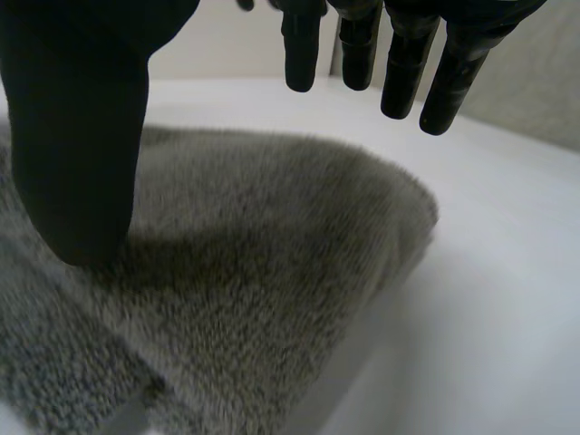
The range from the camera to the point at column 524, row 178 is 454 mm.
Given the point at column 533, row 25 and the point at column 464, row 103, the farther one from the lens is the point at column 464, row 103.
The camera is separated from the point at column 484, row 68 by 619 mm.
Comparing the point at column 241, row 34 with the point at column 565, row 28, the nearer to the camera is the point at column 565, row 28.
The point at column 514, row 38 has a depth from the camera of 574 mm.
